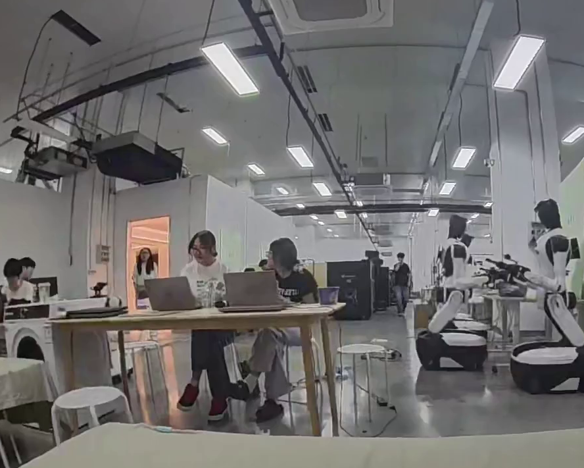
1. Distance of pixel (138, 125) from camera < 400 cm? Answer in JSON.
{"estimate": false}
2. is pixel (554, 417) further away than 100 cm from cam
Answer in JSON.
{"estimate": true}
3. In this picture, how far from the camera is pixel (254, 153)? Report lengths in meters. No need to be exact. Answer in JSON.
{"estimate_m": 9.28}
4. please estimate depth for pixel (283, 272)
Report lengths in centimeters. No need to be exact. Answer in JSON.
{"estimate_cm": 260}
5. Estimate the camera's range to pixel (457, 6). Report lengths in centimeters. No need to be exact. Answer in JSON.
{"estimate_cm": 454}
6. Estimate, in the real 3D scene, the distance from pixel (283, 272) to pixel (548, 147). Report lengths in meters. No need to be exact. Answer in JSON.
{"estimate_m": 4.95}
